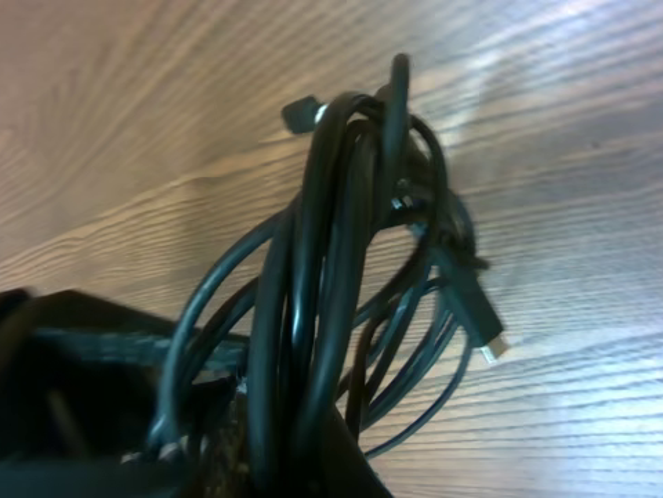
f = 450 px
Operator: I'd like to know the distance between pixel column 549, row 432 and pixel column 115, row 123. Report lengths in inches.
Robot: roughly 15.5 in
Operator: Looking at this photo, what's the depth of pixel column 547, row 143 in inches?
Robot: roughly 9.2 in
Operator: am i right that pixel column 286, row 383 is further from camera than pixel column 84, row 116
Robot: nope
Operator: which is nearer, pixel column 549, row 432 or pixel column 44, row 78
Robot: pixel column 549, row 432
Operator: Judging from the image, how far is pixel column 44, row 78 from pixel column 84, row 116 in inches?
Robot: roughly 2.3 in
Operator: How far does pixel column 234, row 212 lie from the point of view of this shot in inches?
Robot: roughly 13.4 in
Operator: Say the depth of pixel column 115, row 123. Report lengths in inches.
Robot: roughly 14.4 in
